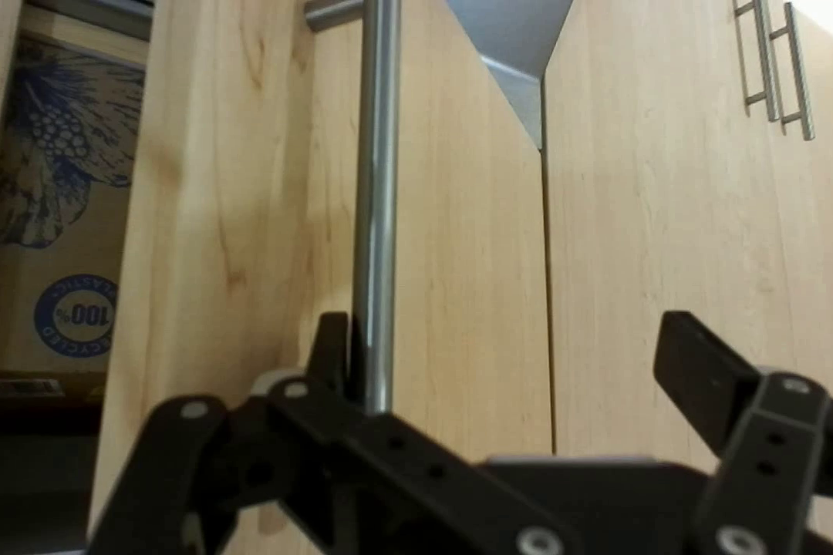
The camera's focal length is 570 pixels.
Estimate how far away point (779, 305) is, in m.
0.631
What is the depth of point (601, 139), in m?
0.532
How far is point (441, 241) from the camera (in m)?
0.411
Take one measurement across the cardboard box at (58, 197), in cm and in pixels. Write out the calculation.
True size ~ 20.4 cm
Edges: (27, 399), (81, 50)
Size in the image = sqrt((81 - 27)**2 + (399 - 50)**2) = 353 px
